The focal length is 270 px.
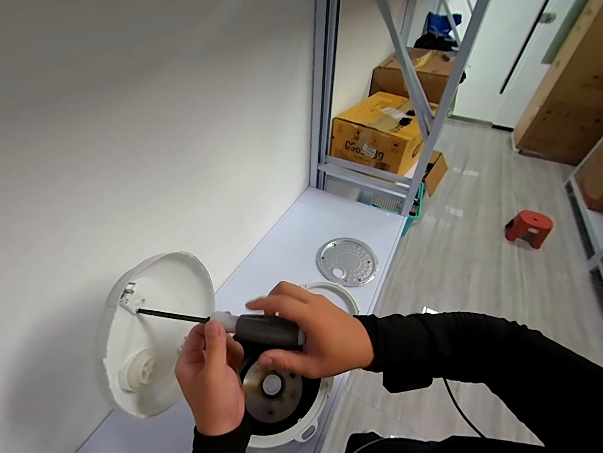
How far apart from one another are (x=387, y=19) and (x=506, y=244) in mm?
2146

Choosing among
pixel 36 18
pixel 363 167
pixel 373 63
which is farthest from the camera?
pixel 373 63

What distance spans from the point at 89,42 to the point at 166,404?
0.793 meters

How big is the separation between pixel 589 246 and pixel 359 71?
2196mm

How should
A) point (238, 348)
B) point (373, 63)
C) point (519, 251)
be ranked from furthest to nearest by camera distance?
point (519, 251)
point (373, 63)
point (238, 348)

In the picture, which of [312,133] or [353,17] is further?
[353,17]

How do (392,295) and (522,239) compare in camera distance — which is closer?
(392,295)

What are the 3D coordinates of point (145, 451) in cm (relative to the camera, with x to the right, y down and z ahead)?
(-30.9, 44.5, 52.9)

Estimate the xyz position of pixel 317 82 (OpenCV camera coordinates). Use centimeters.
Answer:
(5.1, -46.8, 86.7)

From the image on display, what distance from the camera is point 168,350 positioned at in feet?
1.231

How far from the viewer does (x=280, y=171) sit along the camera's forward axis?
36.07 inches

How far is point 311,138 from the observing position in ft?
3.244

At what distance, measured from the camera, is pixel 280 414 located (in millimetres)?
482

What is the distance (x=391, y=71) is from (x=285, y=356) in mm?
1593

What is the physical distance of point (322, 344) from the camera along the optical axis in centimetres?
29.2

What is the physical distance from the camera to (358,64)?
1.389 meters

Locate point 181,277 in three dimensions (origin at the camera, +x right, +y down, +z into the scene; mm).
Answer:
(-193, 82, 429)

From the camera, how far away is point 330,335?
0.295 meters

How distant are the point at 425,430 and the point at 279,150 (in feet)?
4.863

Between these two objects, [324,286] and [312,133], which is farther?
[312,133]

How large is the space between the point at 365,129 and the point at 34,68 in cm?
97.5

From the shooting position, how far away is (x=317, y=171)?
1.099 m

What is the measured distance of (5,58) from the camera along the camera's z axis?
556 mm
